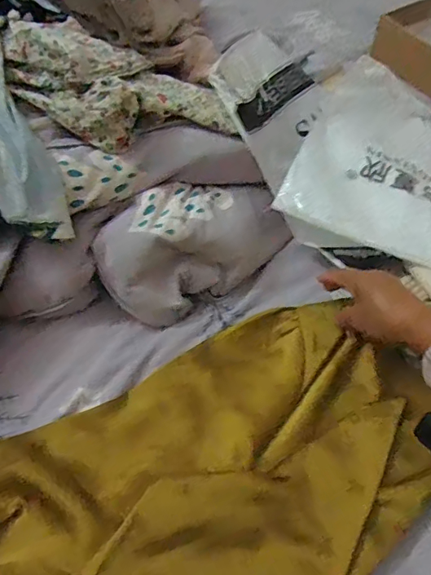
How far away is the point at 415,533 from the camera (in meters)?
0.456

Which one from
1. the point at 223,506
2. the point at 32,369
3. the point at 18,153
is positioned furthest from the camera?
the point at 32,369

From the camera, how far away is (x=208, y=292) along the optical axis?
0.602 m

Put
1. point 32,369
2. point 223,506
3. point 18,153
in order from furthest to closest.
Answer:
point 32,369
point 18,153
point 223,506

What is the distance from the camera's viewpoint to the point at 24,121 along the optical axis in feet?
1.676

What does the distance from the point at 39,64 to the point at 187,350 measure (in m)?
0.357

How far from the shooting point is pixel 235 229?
59.1cm

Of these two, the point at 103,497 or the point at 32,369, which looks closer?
the point at 103,497

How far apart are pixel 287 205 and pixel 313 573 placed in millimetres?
402

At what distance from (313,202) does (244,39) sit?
23.1cm

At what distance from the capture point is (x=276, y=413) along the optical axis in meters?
0.498

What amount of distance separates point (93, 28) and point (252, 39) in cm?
20.2

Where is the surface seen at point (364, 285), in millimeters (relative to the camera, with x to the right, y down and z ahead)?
(158, -2, 503)

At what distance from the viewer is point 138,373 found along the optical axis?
21.33 inches

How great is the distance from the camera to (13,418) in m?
0.512

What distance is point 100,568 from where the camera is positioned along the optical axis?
1.329 feet

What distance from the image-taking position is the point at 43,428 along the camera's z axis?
1.629 feet

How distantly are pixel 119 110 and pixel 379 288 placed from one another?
13.05 inches

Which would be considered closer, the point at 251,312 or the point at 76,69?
the point at 76,69

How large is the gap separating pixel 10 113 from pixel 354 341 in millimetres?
452

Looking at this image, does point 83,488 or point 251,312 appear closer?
point 83,488

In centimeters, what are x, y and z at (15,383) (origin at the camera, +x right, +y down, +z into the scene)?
(-23.0, 11.0, 53.6)

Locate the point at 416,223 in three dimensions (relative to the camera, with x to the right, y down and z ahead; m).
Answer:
(0.250, -0.080, 0.595)
